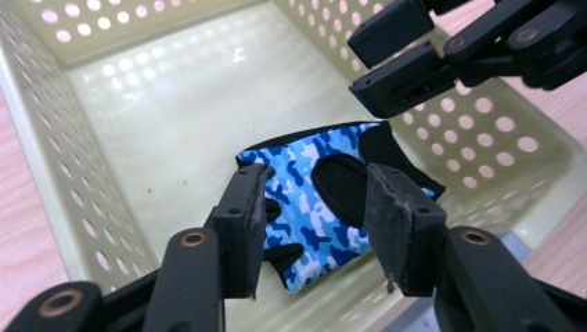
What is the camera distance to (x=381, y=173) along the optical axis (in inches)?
3.70

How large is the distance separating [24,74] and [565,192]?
254mm

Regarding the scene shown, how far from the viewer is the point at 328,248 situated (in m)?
0.169

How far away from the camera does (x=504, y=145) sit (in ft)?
0.553

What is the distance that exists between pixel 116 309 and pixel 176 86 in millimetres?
205

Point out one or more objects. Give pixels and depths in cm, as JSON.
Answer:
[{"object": "fingerless glove", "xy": [316, 199], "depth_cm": 17.9}, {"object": "basket", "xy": [42, 158], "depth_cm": 11.4}]

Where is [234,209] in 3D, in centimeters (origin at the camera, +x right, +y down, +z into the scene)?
(-1.4, 1.1, 7.5)

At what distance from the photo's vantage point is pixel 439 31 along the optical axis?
0.549ft

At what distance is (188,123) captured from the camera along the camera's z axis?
0.222 m

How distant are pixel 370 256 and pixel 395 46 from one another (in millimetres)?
125

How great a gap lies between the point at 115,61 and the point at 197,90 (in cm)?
7.3

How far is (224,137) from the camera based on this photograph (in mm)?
220

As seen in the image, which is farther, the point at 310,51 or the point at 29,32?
the point at 310,51

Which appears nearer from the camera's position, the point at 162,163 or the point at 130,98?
the point at 162,163

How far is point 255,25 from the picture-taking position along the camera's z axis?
27.4 cm

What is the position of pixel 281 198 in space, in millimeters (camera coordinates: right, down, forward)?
(-6, 20, 177)

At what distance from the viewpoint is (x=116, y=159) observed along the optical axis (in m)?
0.204

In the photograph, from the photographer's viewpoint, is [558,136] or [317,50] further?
[317,50]
